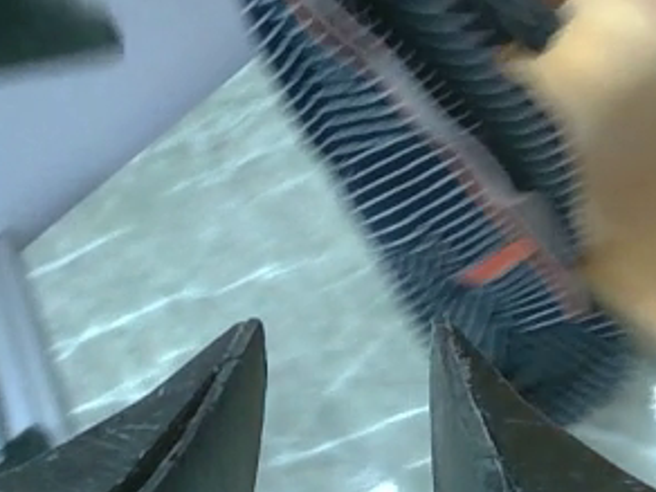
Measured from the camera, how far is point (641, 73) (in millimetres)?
523

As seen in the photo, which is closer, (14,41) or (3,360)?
(14,41)

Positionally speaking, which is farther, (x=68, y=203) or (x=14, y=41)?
(x=68, y=203)

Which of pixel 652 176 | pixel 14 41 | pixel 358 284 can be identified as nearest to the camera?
pixel 14 41

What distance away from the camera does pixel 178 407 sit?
0.339 ft

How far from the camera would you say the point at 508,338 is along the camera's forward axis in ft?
1.358

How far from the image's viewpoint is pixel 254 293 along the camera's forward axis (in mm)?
599

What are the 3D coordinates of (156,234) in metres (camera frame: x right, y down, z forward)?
(-0.129, -0.009, 0.672)

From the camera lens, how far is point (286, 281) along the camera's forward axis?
1.936 feet

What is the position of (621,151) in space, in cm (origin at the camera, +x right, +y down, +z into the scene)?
(17.1, -5.5, 50.5)

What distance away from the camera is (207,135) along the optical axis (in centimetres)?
69.4

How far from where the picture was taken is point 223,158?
2.208 ft

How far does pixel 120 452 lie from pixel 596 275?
0.374 m

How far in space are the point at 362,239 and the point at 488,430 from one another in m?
0.482

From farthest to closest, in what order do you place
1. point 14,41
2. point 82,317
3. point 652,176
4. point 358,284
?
point 82,317
point 358,284
point 652,176
point 14,41

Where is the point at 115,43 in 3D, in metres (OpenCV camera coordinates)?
(-0.057, -0.054, 0.239)

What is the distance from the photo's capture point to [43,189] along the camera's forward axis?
737 millimetres

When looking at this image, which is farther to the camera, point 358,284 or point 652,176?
point 358,284

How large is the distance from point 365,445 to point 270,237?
17.4 cm

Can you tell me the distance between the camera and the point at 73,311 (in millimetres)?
676

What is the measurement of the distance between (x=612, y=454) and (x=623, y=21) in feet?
0.898

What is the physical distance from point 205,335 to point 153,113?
0.216 m

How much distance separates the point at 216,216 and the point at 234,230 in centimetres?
2.3
